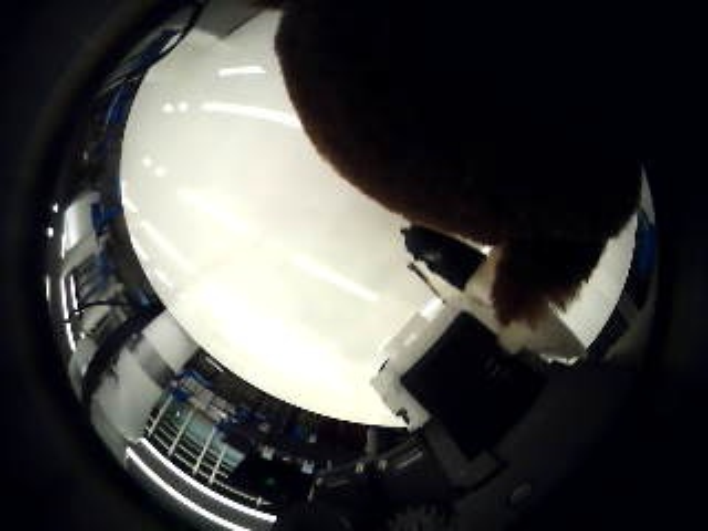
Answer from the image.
Operator: Less than 70 millimeters from the camera: is that where the surface at column 286, row 341 is? True or false?
Robot: False.
Operator: I need to know which of the surface at column 290, row 288 and the surface at column 310, row 361 is farther from the camera.
Robot: The surface at column 310, row 361.
Operator: closest to cam between the surface at column 330, row 226 and the surface at column 231, row 392?
Robot: The surface at column 330, row 226.
Operator: the depth at the surface at column 198, row 235?
Robot: 99 millimeters.
Operator: What is the distance between the camera and the surface at column 405, row 297?
Robot: 92 millimeters.
